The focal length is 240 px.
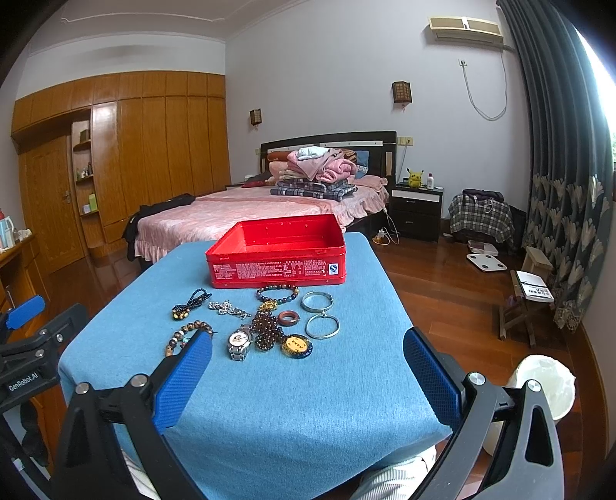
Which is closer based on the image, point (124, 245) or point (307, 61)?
point (307, 61)

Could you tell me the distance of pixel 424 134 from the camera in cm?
191.7

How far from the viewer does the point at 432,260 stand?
1.613 metres

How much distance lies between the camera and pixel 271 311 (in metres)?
0.339

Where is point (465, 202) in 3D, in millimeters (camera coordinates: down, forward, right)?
(-537, 1709, 1394)

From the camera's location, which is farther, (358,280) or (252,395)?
(358,280)

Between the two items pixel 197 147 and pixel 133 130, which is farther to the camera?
pixel 197 147

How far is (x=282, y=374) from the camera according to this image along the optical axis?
0.758ft

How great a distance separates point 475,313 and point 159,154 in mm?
3807

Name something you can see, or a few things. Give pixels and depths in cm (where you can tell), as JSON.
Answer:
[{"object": "white bin", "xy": [547, 385]}, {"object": "yellow round pendant", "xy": [297, 346], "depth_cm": 26.1}, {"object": "scale", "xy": [487, 262], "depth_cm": 144.9}, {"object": "wristwatch", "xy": [240, 341], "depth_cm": 25.8}, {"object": "brown bead bracelet", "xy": [181, 339]}, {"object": "blue-clothed table", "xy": [289, 404], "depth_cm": 19.6}]

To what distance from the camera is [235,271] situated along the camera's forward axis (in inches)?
15.39

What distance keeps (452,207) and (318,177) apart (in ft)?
4.282

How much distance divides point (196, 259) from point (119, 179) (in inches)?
114.92

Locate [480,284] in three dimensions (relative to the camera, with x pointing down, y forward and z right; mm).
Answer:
(142, 1244, 1128)

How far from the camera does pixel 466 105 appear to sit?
4.995 feet

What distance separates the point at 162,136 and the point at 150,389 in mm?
3675

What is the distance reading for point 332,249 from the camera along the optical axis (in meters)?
0.371

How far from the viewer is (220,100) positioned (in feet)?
10.161
